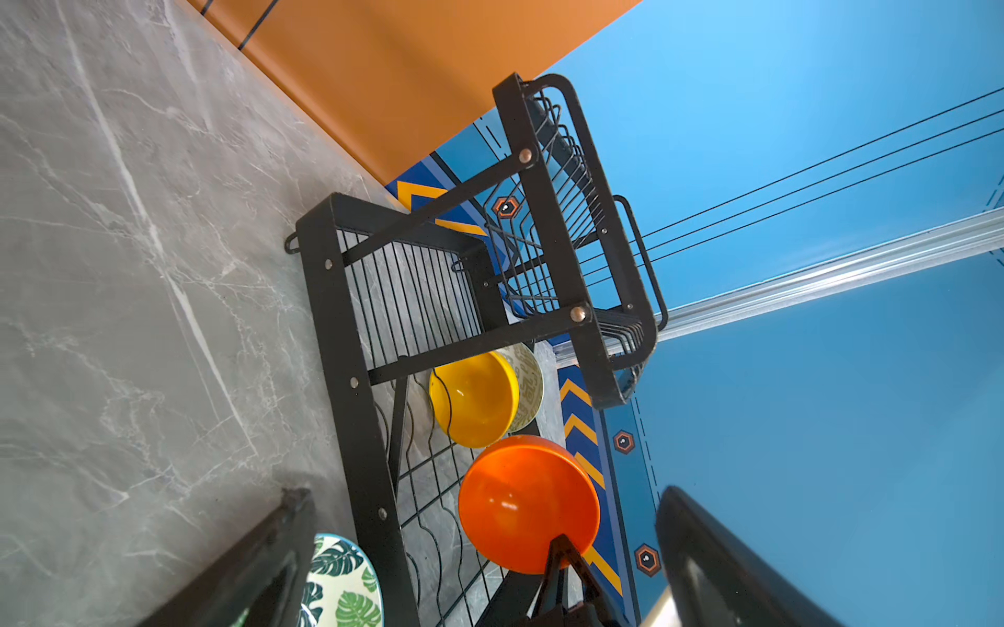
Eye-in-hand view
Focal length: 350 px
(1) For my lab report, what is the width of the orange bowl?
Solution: Looks like 11.1 centimetres.
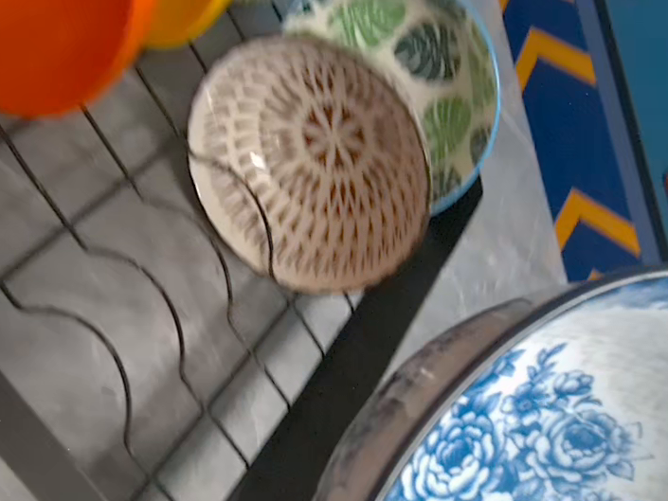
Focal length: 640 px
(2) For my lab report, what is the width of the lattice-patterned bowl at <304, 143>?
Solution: Looks like 10.9 centimetres.
